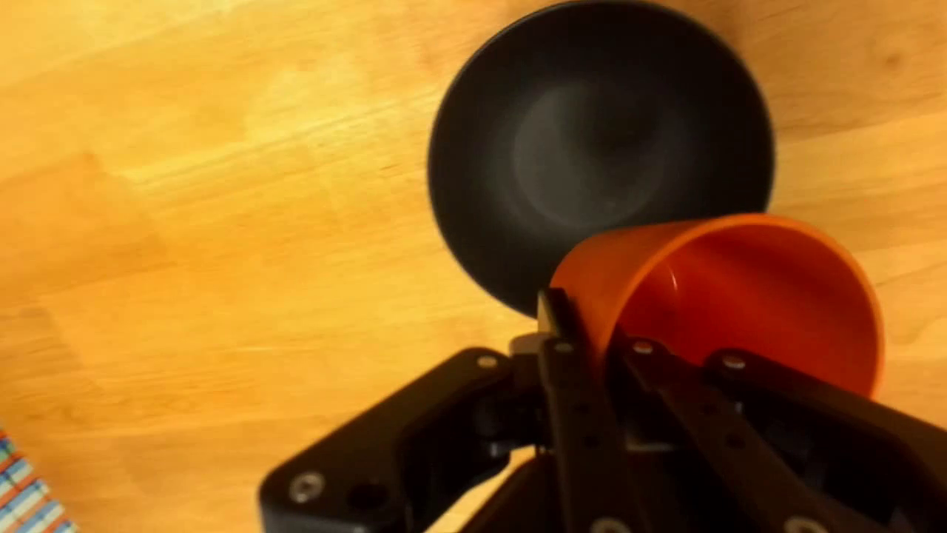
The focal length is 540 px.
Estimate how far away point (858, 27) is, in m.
0.288
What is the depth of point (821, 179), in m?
0.323
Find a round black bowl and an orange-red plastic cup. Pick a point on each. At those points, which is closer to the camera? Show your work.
Round black bowl: pixel (603, 134), depth: about 33.1 cm
Orange-red plastic cup: pixel (737, 280), depth: about 19.3 cm
Depths: 19.3 < 33.1
Closer to the camera: orange-red plastic cup
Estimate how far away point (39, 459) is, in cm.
57.7
